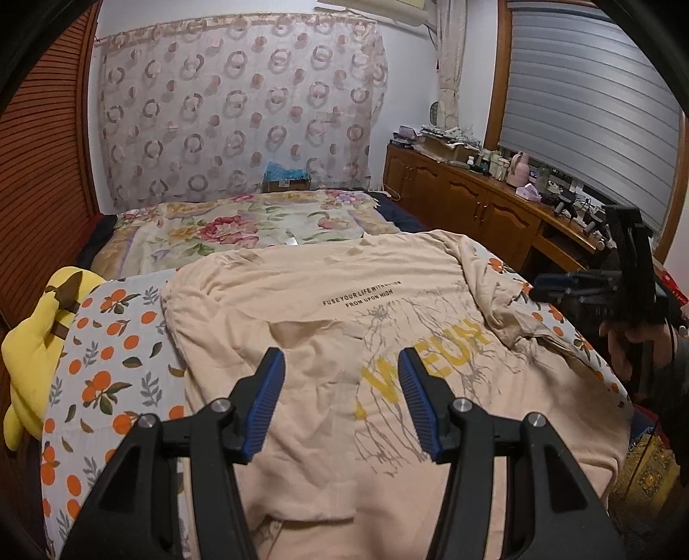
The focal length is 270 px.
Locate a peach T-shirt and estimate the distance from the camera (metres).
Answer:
[344, 344], 0.243 metres

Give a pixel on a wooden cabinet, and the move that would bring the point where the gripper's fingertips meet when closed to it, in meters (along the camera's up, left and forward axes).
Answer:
(473,207), offset (0.513, -0.793, 1.275)

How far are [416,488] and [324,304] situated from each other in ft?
0.671

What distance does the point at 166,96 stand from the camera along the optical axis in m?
1.190

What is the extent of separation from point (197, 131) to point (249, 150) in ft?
1.461

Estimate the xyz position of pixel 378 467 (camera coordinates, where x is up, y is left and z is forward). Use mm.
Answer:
(-129, -26, 156)

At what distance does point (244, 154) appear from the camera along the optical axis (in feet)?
5.670

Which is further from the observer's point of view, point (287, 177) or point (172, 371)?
point (287, 177)

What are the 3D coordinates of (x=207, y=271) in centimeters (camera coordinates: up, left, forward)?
(1.9, 16.9, 30.1)

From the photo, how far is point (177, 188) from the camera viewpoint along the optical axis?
1.653 m

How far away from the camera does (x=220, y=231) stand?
1.008 m

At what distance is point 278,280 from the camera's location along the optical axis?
12.31 inches

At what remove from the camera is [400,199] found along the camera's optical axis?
7.038 feet

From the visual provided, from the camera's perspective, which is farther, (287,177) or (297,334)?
(287,177)

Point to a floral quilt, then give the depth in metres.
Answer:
(241, 228), 1.039 metres

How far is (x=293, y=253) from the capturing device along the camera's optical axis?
36.4 cm

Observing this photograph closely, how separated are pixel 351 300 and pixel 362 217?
38.42 inches

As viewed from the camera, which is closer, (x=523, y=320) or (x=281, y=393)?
(x=281, y=393)

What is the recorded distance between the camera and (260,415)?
81 mm

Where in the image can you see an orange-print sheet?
[107,344]

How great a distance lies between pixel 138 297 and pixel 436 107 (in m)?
2.478

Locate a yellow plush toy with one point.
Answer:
(34, 340)
